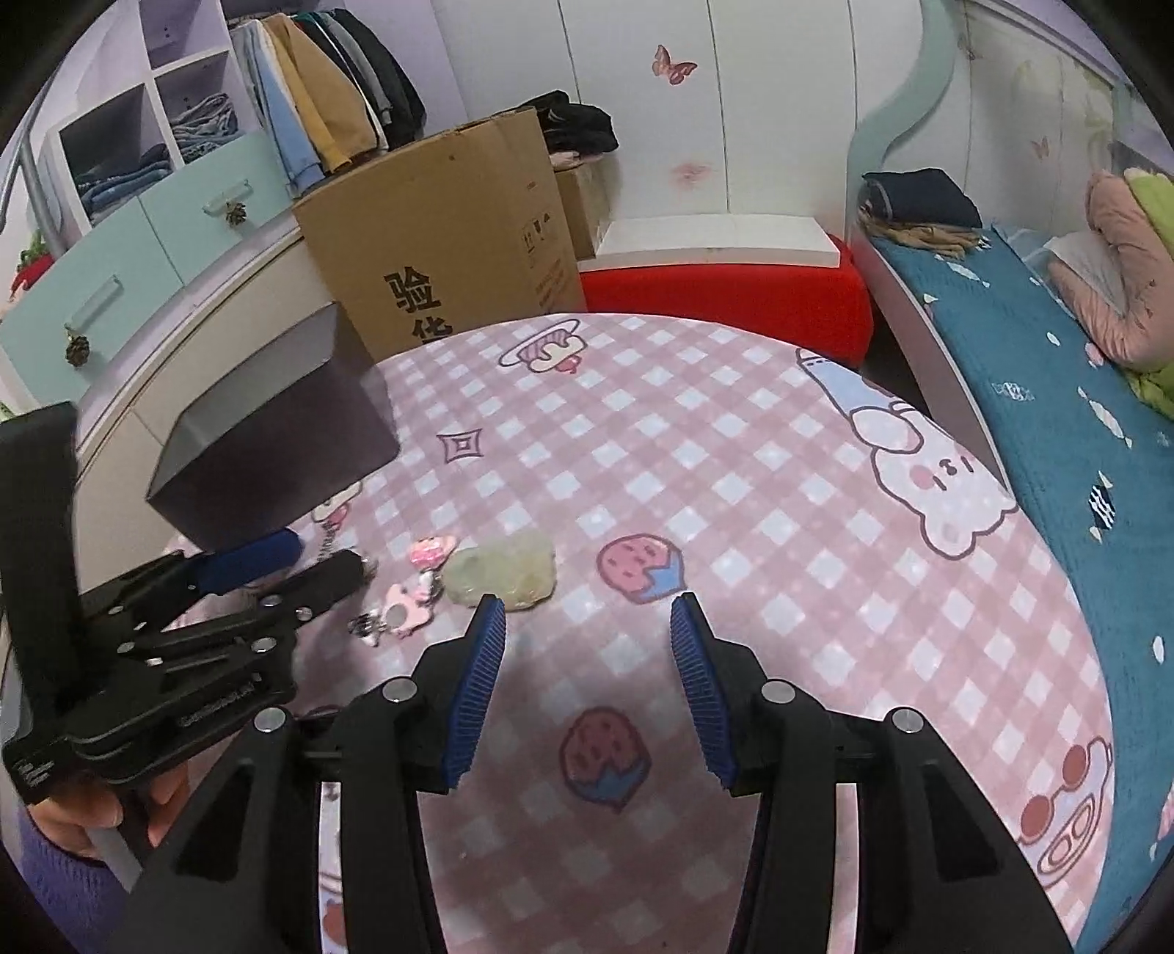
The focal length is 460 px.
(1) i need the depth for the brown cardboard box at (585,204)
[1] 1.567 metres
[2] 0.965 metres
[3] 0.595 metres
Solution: 2
